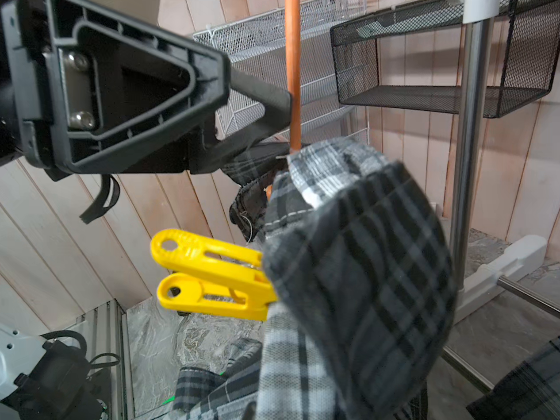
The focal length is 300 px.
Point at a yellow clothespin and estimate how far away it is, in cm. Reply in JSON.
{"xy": [205, 277], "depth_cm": 8.9}
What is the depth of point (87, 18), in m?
0.116
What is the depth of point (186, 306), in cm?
9.8
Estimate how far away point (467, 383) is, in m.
0.384
